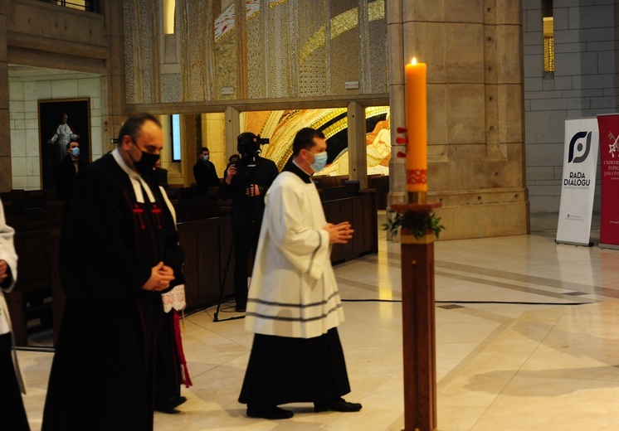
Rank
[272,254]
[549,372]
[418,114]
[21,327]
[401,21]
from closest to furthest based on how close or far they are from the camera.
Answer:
[418,114], [272,254], [549,372], [21,327], [401,21]

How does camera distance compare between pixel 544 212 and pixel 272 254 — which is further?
pixel 544 212

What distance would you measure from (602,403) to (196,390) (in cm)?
243

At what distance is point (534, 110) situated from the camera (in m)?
18.6

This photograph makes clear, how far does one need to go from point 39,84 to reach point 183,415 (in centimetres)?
1755

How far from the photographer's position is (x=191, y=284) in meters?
8.02

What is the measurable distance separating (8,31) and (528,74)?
1063cm

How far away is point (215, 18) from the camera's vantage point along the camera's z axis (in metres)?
19.8

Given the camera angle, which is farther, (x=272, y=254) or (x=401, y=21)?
(x=401, y=21)

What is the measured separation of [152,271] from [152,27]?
1746 cm

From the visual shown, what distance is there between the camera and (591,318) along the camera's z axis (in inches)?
290

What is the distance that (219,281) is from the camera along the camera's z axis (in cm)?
855

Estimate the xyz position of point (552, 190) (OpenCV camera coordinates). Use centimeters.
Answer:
(512, -53, 1858)

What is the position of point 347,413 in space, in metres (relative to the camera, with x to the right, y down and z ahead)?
(0.21, 1.11, 4.93)

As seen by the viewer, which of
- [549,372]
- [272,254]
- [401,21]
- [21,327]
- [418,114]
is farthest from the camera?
[401,21]

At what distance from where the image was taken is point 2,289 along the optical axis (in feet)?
12.6

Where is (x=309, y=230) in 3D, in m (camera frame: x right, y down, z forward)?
(0.00, 0.08, 4.64)

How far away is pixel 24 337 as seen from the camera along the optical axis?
276 inches

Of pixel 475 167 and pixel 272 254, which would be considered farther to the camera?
pixel 475 167

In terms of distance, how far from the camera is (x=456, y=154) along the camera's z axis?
13.9 meters

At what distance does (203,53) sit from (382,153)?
17.9 ft

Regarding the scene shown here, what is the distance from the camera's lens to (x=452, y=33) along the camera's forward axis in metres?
13.8

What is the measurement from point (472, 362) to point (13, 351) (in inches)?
129
